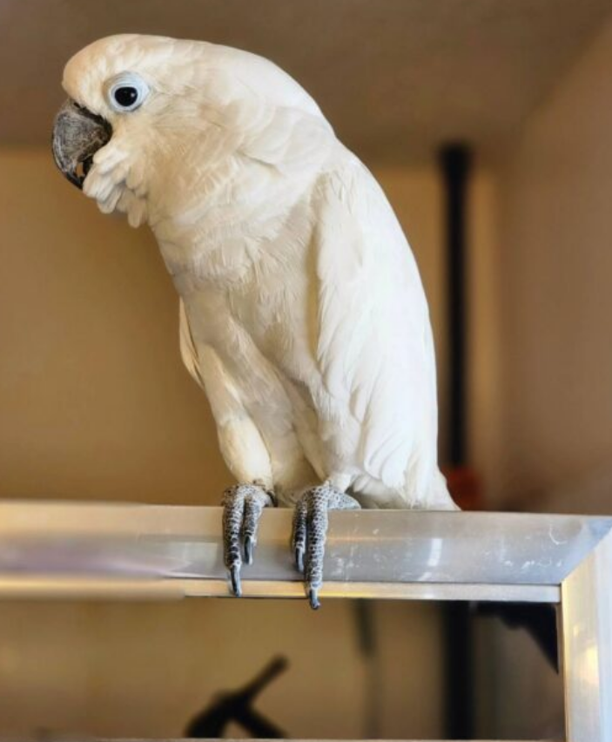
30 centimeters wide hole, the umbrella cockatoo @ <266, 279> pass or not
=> yes
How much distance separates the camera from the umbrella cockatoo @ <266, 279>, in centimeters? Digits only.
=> 73.9
